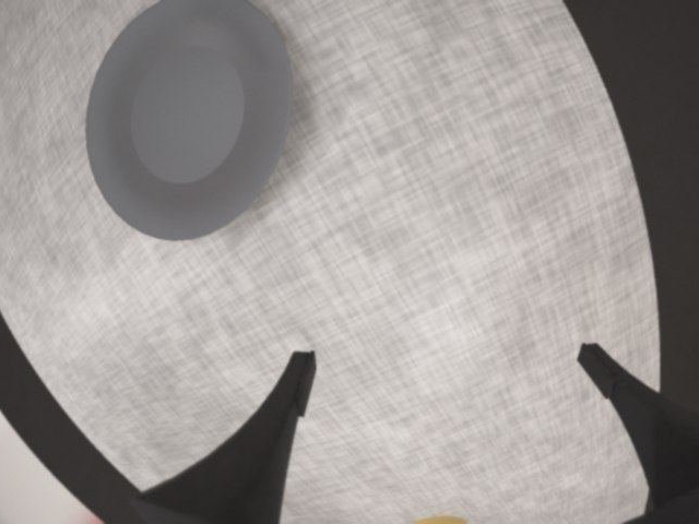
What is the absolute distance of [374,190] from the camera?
0.229 m

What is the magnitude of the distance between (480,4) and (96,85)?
0.300 meters

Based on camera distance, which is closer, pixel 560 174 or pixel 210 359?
pixel 560 174

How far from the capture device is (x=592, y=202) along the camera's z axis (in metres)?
0.212

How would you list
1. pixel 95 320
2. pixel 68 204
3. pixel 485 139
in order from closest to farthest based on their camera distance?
pixel 485 139, pixel 68 204, pixel 95 320

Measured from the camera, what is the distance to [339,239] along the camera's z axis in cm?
24.3

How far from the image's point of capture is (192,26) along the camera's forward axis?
192mm

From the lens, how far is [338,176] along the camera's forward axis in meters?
0.228

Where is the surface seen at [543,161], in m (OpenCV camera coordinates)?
(0.137, -0.073, 0.208)

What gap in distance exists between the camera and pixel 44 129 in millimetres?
236

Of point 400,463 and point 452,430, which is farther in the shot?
point 400,463

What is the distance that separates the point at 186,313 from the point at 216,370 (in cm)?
6.1

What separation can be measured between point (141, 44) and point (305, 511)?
532mm

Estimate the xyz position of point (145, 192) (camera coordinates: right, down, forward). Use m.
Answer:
(-0.163, -0.054, 0.236)

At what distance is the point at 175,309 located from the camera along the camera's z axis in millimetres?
278

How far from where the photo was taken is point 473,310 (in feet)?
0.820

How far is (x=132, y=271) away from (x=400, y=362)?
0.253 metres
